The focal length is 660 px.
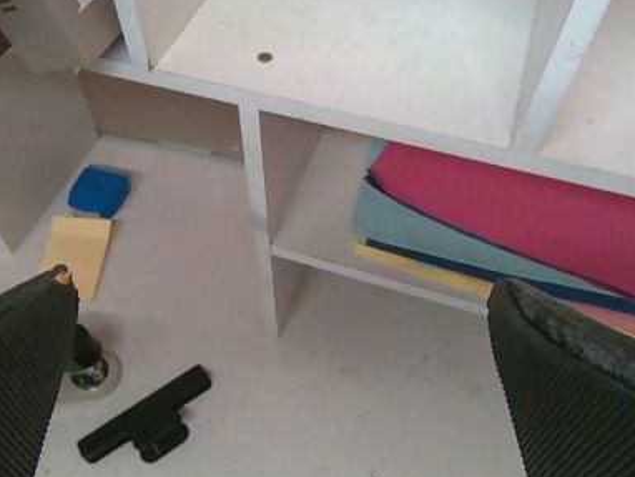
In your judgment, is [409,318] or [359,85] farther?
[409,318]

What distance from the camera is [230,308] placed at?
524mm

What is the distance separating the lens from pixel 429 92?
309mm

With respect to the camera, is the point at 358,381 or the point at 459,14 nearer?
the point at 459,14

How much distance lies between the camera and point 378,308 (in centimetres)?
52.4

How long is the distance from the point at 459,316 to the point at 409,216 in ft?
0.48

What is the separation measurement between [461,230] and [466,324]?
138mm

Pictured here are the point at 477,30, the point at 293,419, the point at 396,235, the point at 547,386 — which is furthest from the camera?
the point at 293,419

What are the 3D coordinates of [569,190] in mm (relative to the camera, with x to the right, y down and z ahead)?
(158, -31, 418)

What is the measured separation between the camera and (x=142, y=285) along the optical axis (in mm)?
536

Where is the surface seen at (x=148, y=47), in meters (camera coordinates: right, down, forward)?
(-0.080, -0.091, 0.307)

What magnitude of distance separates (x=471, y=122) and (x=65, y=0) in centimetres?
18.8

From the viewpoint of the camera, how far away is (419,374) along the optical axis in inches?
19.39

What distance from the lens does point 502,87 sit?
1.021 feet

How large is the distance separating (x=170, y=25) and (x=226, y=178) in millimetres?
288

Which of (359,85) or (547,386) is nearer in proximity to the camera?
(547,386)

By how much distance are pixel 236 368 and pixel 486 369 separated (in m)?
0.18

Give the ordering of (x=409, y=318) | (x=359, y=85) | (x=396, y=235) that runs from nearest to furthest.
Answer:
(x=359, y=85)
(x=396, y=235)
(x=409, y=318)

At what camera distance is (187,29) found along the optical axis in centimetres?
33.5

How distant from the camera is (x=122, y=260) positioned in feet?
1.80

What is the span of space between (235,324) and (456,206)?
203 millimetres

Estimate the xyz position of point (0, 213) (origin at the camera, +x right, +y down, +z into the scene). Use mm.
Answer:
(-260, -20, 527)

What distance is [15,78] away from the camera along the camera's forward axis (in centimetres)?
49.9
